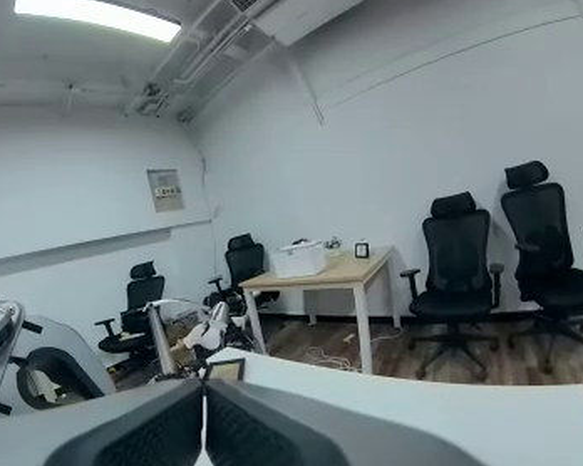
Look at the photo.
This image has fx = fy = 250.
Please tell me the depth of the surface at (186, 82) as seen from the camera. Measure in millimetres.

~2553 mm.

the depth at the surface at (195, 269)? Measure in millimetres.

~3056 mm.

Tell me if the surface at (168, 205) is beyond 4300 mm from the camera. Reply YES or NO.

NO.

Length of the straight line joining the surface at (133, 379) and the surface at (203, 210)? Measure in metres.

~2.283 m.

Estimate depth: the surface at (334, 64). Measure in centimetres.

~230.3 cm.

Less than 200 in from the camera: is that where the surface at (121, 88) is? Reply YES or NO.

YES.

